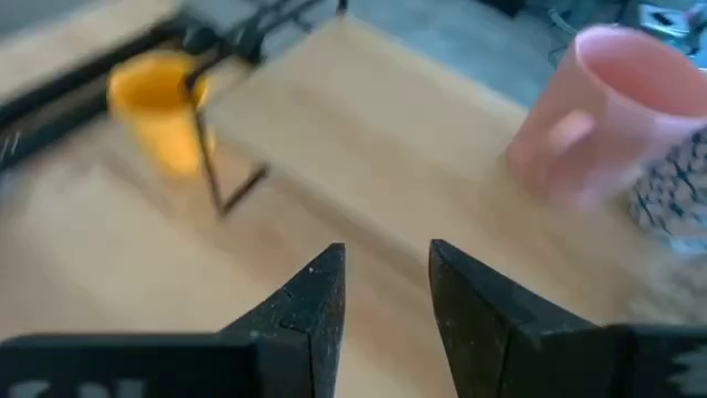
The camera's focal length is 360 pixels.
Q1. Suppose the orange-yellow mug @ (148, 101) and the blue-flowered mug @ (668, 194) swapped positions. From the camera's view, which side of the blue-flowered mug @ (668, 194) would the orange-yellow mug @ (148, 101) sit on, left or right?
A: right B: left
A1. A

Q2. Which direction, left or right, would the blue-flowered mug @ (668, 194) need to go to end up on the other side of the orange-yellow mug @ (148, 101) as seen by the camera?
A: right B: left
A2. B

Q3. If the picture loses rows of pixels from its top, does the orange-yellow mug @ (148, 101) outlast the blue-flowered mug @ (668, 194)?
A: yes B: no
A3. B

